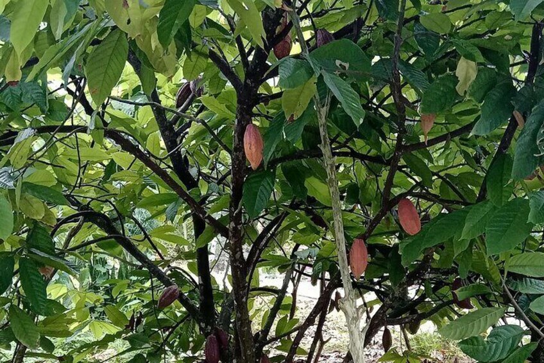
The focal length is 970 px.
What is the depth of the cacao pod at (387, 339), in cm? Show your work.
Edges: (385, 326), (387, 351)
Physical span: about 12.9 cm
Span in pixels = sqrt((387 - 385)^2 + (351 - 326)^2) = 25 px
Distance from the camera = focal length * physical span / span in pixels = 970 * 12.9 / 25 = 500.5 cm
